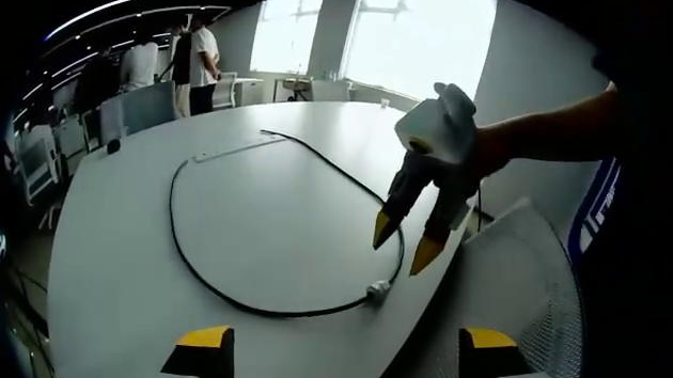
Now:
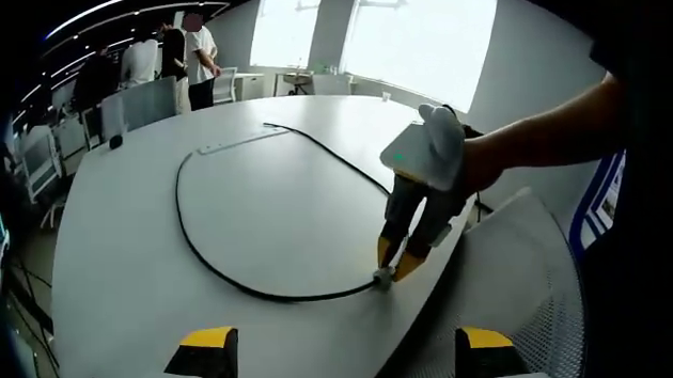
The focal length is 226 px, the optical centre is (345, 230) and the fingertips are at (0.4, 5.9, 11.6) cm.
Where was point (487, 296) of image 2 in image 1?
[484, 309]
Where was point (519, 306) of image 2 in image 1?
[518, 314]
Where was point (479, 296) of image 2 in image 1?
[476, 309]
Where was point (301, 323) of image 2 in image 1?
[295, 338]
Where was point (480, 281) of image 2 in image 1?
[477, 294]
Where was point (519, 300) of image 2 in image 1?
[518, 307]
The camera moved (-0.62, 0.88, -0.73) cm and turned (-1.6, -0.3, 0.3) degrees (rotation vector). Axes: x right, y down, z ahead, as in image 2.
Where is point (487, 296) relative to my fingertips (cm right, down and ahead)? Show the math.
In image 1: (484, 309)
Lens distortion: too large to triangulate
Depth by eye ≈ 24.3 cm
Right of the camera ≈ 18.5 cm
Down from the camera ≈ 8.6 cm
From the fingertips = (right, down, depth) - fingertips = (18.5, 8.6, 24.3) - (0.4, 5.9, 11.6) = (18.1, 2.7, 12.7) cm
Would closing now pinch that exact spot? no
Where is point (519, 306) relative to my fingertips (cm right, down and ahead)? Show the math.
In image 1: (518, 314)
Lens distortion: too large to triangulate
Depth by eye ≈ 18.4 cm
Right of the camera ≈ 19.3 cm
Down from the camera ≈ 8.5 cm
From the fingertips = (right, down, depth) - fingertips = (19.3, 8.5, 18.4) - (0.4, 5.9, 11.6) = (18.9, 2.6, 6.8) cm
Would closing now pinch that exact spot? no
